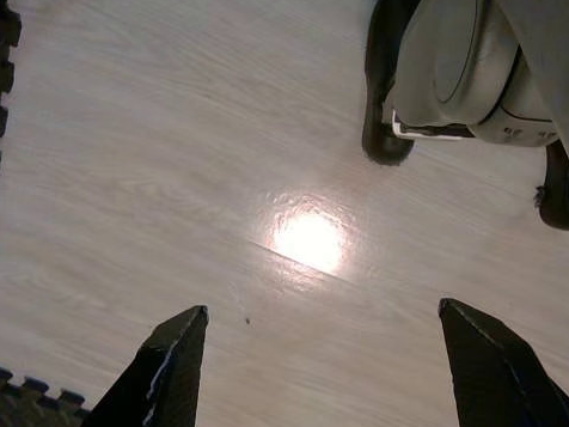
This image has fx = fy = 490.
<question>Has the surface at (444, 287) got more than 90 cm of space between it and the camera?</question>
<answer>No</answer>
